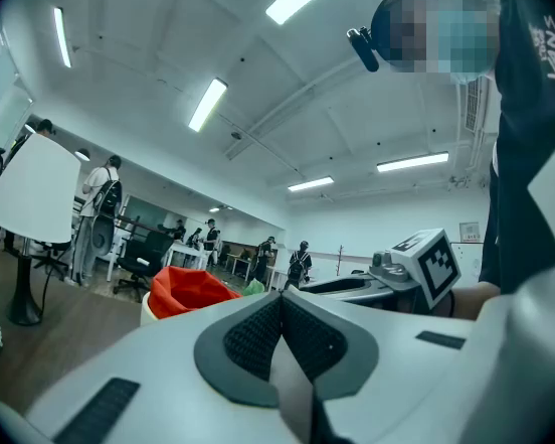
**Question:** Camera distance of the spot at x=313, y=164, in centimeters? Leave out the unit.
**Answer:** 365.5

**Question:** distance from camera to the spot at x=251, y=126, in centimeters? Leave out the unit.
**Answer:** 291.3

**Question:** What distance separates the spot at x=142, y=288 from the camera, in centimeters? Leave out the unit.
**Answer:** 167.9

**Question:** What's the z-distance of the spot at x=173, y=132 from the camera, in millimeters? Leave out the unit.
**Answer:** 2891

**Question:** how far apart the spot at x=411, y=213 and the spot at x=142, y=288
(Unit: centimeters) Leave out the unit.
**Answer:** 534.7

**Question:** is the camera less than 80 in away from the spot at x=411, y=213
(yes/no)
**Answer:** No.

